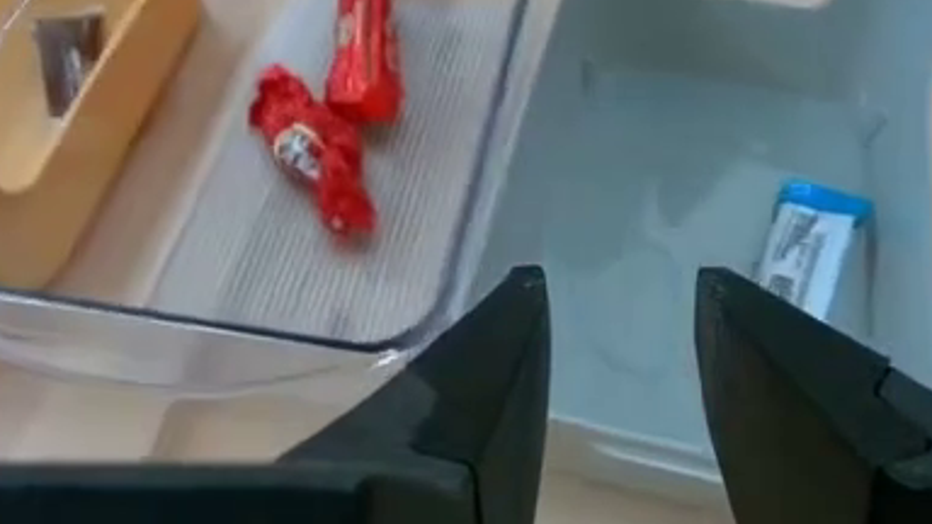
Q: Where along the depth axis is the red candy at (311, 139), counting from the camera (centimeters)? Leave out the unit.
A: 30.5
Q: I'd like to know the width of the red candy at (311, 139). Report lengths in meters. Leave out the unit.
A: 0.030
